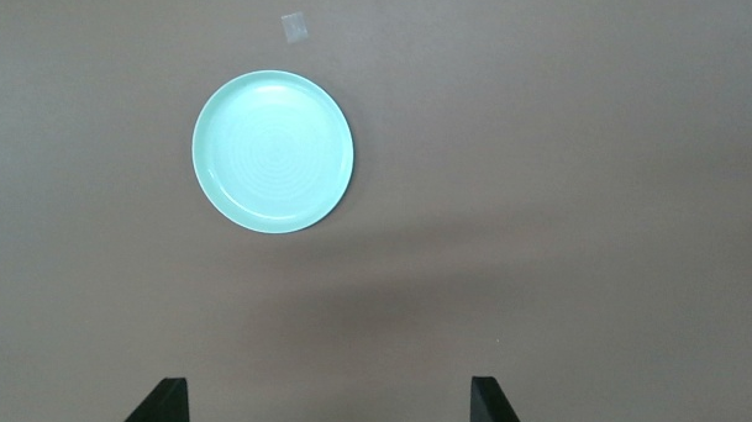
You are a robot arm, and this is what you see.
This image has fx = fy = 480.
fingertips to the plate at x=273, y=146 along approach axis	0.400 metres
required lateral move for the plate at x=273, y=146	Left
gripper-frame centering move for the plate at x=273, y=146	0.091 metres left; 0.099 metres up
